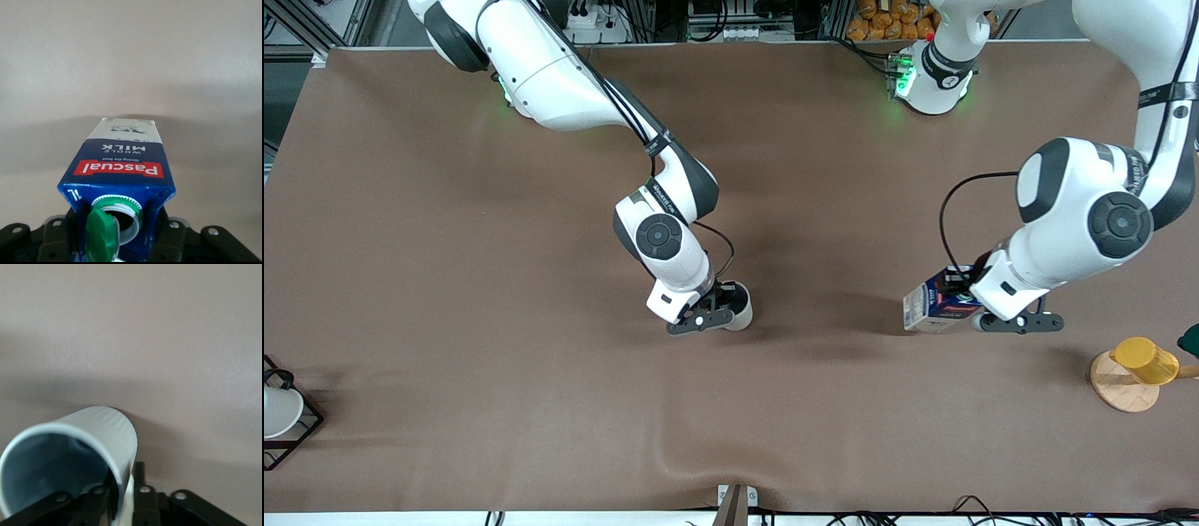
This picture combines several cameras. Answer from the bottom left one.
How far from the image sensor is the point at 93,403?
0.223 meters

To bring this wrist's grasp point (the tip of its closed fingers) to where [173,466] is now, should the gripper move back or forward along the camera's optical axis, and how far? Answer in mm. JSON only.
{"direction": "forward", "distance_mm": 48}

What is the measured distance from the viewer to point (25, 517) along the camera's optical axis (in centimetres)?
9.7

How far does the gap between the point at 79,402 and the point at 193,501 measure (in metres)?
0.156

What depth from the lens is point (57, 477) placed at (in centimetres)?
18.2

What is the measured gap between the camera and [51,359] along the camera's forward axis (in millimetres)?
229

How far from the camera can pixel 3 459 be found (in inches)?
5.52

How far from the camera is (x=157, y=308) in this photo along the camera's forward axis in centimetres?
20.6

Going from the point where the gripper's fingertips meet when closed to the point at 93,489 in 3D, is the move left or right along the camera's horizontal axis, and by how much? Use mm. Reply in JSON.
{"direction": "left", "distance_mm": 19}

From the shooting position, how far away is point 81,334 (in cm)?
22.1

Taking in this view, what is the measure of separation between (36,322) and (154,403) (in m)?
0.152

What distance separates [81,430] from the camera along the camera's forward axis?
13.7 cm

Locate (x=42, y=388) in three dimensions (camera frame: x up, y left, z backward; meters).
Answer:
(0.007, 0.096, -0.233)

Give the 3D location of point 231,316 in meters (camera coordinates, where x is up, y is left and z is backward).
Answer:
(0.074, -0.095, -0.194)

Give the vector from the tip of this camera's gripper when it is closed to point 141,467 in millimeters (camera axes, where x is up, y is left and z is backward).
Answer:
(9, -10, 14)

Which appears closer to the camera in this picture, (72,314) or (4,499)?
(4,499)

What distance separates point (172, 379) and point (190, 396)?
0.025 m

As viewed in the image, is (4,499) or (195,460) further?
(195,460)

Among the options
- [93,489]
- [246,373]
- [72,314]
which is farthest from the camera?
[72,314]

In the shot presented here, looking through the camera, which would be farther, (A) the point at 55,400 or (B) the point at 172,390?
(A) the point at 55,400

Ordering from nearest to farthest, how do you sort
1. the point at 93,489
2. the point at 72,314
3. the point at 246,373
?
1. the point at 93,489
2. the point at 246,373
3. the point at 72,314

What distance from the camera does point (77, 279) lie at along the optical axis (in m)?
0.219

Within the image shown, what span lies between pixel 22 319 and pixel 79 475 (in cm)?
17.5

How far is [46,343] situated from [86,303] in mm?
59

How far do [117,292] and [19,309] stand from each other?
11.0 cm

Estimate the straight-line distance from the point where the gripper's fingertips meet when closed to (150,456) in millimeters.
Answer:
56

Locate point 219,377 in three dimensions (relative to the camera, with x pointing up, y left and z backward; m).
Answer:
(0.017, -0.085, -0.199)
